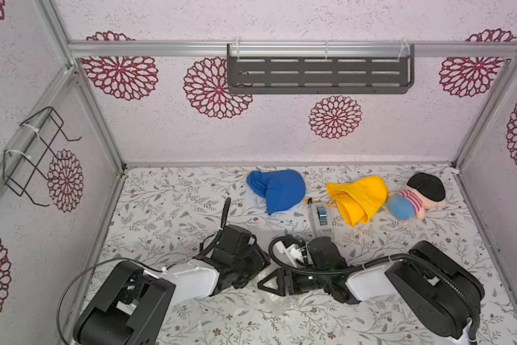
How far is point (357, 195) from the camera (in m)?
1.076
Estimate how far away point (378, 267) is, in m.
0.664
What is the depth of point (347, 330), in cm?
88.0
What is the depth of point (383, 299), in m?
0.931
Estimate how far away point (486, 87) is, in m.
1.064
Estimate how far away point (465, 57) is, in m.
0.990
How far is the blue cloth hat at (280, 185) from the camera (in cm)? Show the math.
Endpoints: (258, 194), (301, 176)
Actual size ≈ 15.5 cm
Apparent size = sqrt((301 - 258)^2 + (194 - 176)^2) = 47 px
Focal length ≈ 360 px
Depth = focal length * actual size / apparent size = 360 * 15.5 / 47 = 118.7 cm
